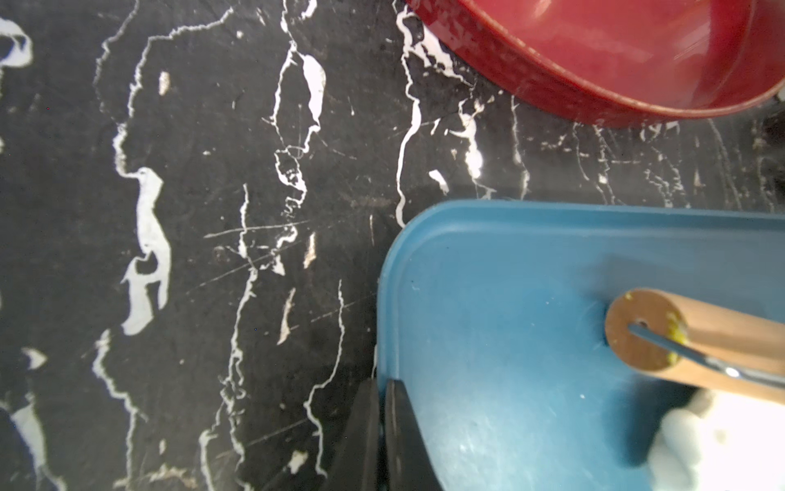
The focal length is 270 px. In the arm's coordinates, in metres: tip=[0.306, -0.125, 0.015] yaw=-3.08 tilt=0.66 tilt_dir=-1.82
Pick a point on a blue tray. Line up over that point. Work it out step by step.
Blue tray: pixel (503, 280)
Where the gripper would land: (380, 387)
Error right in the image ≈ 0.047 m
Error up in the image ≈ 0.037 m
Image right, in the arm's axes = (cos(yaw), sin(yaw)) = (cos(-3.08), sin(-3.08)) = (-0.998, -0.062)
Image up, in the arm's axes = (-sin(yaw), cos(yaw)) = (0.062, -0.998)
Move = error right * image right + error up * image up = 0.047 * (-0.998, -0.062) + 0.037 * (0.062, -0.998) = (-0.045, -0.040) m
Target = tip + move = (0.306, -0.125) + (-0.045, -0.040) = (0.261, -0.165) m
Length of the move = sqrt((-0.045)^2 + (-0.040)^2) = 0.060 m
Lined up already (within 0.02 m)? 0.060 >= 0.02, so no
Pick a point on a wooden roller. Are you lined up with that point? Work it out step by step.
Wooden roller: pixel (701, 326)
Where the gripper would land: (380, 387)
Error right in the image ≈ 0.100 m
Error up in the image ≈ 0.022 m
Image right, in the arm's axes = (cos(yaw), sin(yaw)) = (cos(-3.08), sin(-3.08)) = (-0.998, -0.062)
Image up, in the arm's axes = (-sin(yaw), cos(yaw)) = (0.062, -0.998)
Move = error right * image right + error up * image up = 0.100 * (-0.998, -0.062) + 0.022 * (0.062, -0.998) = (-0.098, -0.028) m
Target = tip + move = (0.306, -0.125) + (-0.098, -0.028) = (0.208, -0.153) m
Length of the move = sqrt((-0.098)^2 + (-0.028)^2) = 0.102 m
Lined up (within 0.02 m)? 0.102 >= 0.02, so no
